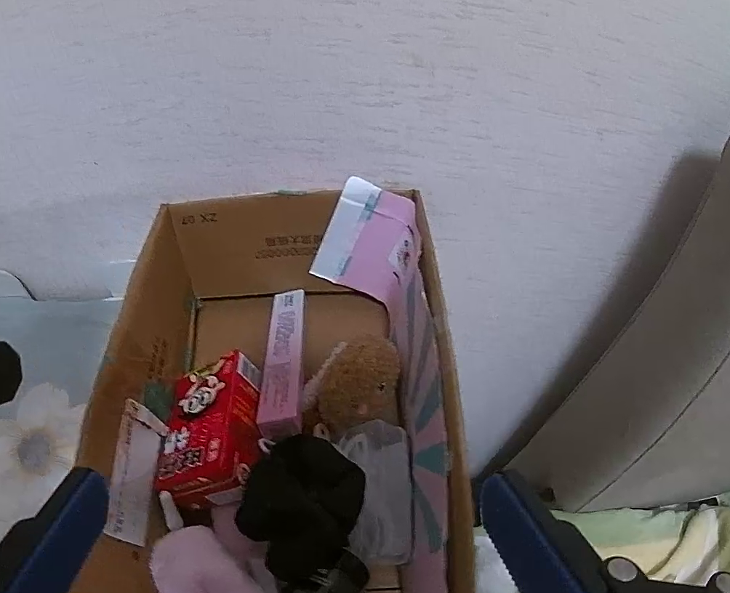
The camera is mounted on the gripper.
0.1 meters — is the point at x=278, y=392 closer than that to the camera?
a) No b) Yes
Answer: a)
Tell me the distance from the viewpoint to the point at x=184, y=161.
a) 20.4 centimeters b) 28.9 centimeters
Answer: b)
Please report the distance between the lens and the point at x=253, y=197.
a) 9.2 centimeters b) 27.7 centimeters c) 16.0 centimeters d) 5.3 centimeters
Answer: b)
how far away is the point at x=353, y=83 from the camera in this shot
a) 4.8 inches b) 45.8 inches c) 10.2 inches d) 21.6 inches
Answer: c)
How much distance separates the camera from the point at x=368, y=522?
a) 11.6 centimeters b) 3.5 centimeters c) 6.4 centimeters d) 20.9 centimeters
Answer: d)
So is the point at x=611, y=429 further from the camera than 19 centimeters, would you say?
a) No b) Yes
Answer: b)
